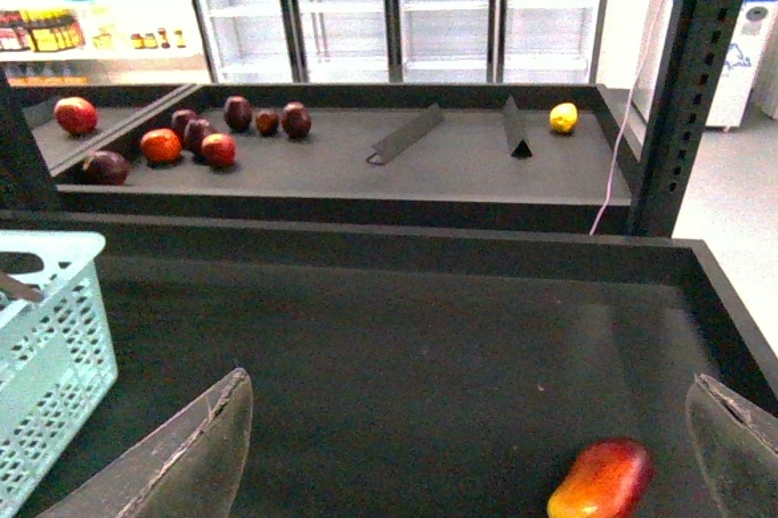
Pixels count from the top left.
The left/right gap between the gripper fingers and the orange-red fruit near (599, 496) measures 14.1 cm to the right.
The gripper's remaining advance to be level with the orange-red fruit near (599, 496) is 22.2 cm.
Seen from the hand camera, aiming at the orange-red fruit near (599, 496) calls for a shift down.
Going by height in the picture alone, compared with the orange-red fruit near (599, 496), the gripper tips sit higher.
